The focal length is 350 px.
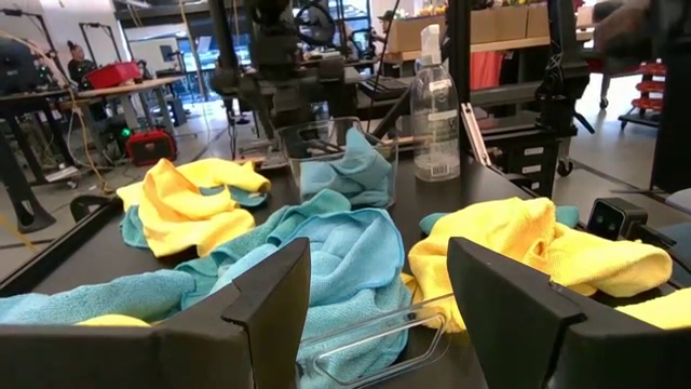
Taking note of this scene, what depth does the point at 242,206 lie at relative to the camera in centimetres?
61.3

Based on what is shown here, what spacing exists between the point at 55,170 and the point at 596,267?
15.733ft

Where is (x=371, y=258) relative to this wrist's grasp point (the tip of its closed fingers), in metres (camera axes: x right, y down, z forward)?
(0.012, 0.036, 0.211)

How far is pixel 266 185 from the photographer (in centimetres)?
65.8

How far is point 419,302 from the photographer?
13.45 inches

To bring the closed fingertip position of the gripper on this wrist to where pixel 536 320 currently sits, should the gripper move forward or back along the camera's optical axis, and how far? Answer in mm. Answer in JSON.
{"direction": "back", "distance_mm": 45}

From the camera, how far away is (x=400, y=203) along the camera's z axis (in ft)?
1.837

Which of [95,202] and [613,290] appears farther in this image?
[95,202]

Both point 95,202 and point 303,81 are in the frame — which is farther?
point 95,202

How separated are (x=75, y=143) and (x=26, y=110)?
23.76 inches

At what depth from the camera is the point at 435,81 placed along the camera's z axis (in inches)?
22.69

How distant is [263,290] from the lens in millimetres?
70

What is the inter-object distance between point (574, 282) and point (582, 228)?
13.4 cm

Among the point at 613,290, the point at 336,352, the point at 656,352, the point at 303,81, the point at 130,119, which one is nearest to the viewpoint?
the point at 656,352

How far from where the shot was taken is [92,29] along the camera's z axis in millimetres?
4037

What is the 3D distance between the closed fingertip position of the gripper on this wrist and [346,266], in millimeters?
203

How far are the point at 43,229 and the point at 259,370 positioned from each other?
143.47 inches

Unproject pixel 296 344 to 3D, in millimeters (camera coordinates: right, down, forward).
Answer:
(-13, 37, 89)

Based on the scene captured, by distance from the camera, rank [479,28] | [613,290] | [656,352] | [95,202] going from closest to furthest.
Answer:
1. [656,352]
2. [613,290]
3. [95,202]
4. [479,28]

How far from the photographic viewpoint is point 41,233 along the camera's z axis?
8.892 ft

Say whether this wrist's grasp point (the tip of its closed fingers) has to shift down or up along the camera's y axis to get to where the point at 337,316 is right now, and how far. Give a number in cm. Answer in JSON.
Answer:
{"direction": "down", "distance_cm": 7.4}

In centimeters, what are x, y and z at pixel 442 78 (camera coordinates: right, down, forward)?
(15.6, -19.9, 57.8)

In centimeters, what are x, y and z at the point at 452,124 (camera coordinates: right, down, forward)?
(18.1, -12.7, 60.3)

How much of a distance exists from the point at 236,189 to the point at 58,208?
11.410 feet

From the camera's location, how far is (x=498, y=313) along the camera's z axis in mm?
77

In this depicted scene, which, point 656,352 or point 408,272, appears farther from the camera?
point 408,272

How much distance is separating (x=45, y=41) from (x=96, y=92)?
872 millimetres
